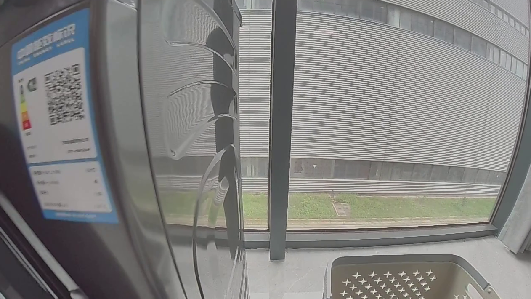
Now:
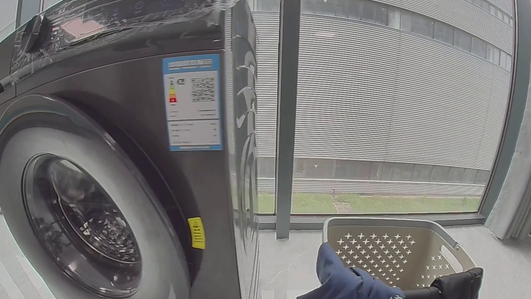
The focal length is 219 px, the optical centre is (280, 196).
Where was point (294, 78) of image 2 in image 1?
[290, 76]
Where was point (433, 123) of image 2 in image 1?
[447, 127]
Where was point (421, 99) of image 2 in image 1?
[436, 99]
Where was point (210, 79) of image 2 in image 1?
[72, 69]
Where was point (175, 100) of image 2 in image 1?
[29, 123]
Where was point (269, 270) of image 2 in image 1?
out of view
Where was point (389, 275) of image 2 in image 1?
out of view
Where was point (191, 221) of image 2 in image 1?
out of view
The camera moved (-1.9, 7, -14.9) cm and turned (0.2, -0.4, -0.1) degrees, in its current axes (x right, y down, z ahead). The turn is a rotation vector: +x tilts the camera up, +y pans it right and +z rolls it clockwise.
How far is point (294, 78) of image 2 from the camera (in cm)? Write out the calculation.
Match in image 1: (290, 76)
Lens distortion: too large to triangulate
Estimated depth: about 78.1 cm
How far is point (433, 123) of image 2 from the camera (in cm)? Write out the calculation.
Match in image 1: (447, 127)
Lens distortion: too large to triangulate
Estimated depth: about 102.5 cm
